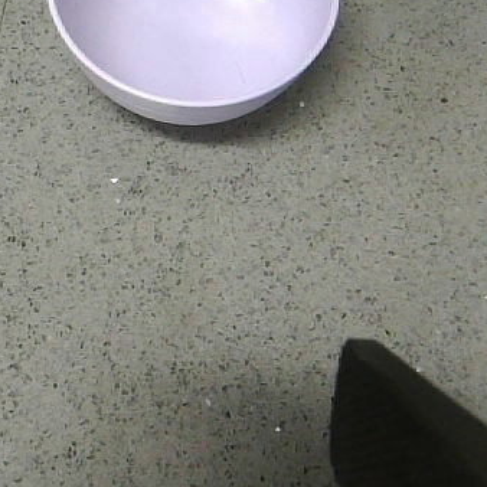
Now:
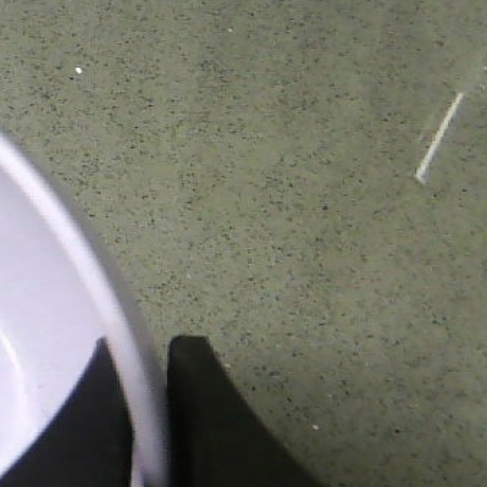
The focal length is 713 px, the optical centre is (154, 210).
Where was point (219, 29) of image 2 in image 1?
out of view
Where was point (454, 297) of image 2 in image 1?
out of view
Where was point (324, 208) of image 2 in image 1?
[443, 101]
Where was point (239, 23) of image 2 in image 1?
out of view
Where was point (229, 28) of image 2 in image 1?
out of view
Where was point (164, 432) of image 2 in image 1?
on the gripper
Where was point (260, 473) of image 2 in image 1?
on the gripper
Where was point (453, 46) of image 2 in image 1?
out of view
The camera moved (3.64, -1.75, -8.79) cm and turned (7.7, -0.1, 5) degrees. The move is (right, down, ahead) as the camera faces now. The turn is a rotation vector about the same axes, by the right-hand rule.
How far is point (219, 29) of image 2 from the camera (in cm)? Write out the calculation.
Match in image 1: out of view, so can't triangulate
Depth by eye ≈ 54.8 cm
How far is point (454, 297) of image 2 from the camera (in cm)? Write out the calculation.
Match in image 1: out of view, so can't triangulate
Depth by eye ≈ 43.5 cm
